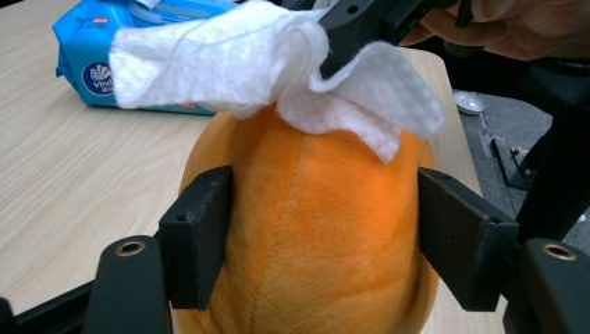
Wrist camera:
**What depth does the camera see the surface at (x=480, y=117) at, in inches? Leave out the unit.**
56.7

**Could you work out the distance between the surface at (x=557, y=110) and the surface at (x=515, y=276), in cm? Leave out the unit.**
29.4

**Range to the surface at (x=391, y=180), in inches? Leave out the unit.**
3.2

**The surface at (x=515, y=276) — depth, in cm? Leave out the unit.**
5.9

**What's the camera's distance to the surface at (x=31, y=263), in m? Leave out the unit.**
0.167

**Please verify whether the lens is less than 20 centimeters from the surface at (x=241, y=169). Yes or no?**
Yes

